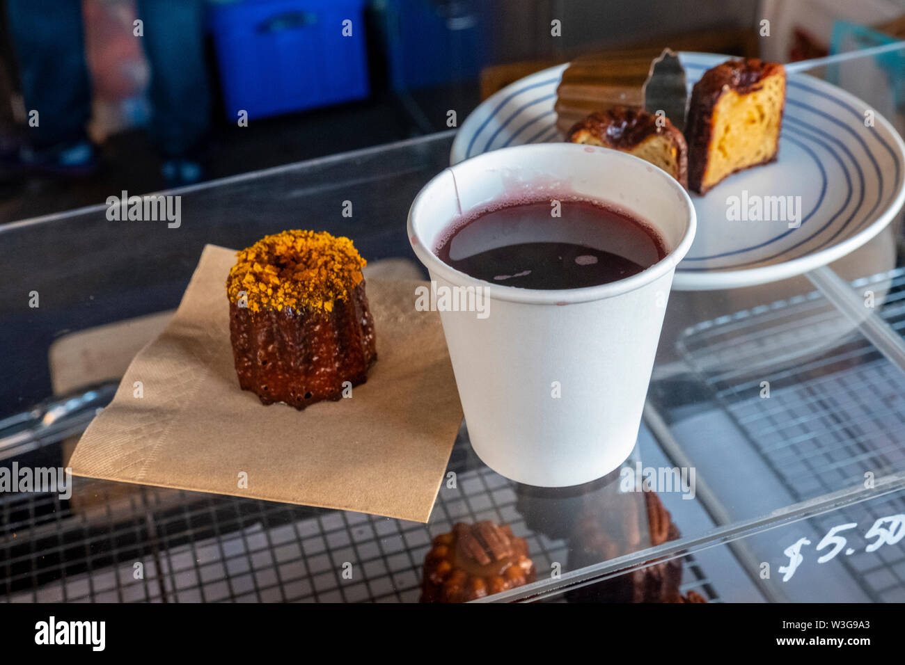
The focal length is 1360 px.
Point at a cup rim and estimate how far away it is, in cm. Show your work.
Location: (560, 292)
Edge pixels: (413, 243), (695, 227)
Size in the image = √((695 − 413)² + (243 − 227)²) = 282 px
True size ≈ 7.5 cm
Depth = focal length × true size / size in the image = 1360 × 7.5 / 282 = 36.2 cm
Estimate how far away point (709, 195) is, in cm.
52.0
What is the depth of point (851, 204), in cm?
48.3
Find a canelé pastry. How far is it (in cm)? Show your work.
Location: (301, 318)
Edge pixels: (295, 231), (304, 406)
Size in the image = √((304 − 295)² + (406 − 231)²) = 175 px
True size ≈ 5.5 cm
Depth = focal length × true size / size in the image = 1360 × 5.5 / 175 = 42.7 cm
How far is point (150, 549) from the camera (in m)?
0.402
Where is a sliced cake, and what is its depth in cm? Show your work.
Location: (734, 120)
Edge pixels: (696, 191), (764, 62)
Size in the image = √((764 − 696)² + (191 − 62)²) = 146 px
True size ≈ 5.7 cm
Depth = focal length × true size / size in the image = 1360 × 5.7 / 146 = 53.1 cm
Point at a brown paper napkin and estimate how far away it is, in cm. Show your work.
Location: (281, 438)
Edge pixels: (94, 419), (461, 419)
Size in the image = 461 − 94 = 367 px
True size ≈ 11.4 cm
Depth = focal length × true size / size in the image = 1360 × 11.4 / 367 = 42.2 cm
